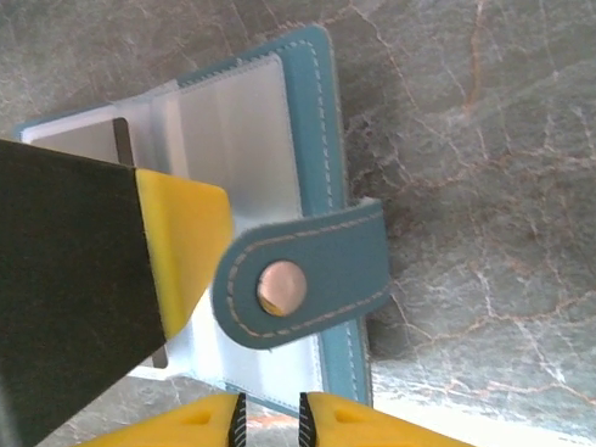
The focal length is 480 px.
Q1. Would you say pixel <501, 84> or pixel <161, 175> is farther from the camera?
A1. Pixel <501, 84>

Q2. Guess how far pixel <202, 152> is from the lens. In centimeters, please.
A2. 14 cm

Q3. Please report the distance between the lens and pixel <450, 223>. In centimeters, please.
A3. 13 cm

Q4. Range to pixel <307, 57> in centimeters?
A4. 11 cm

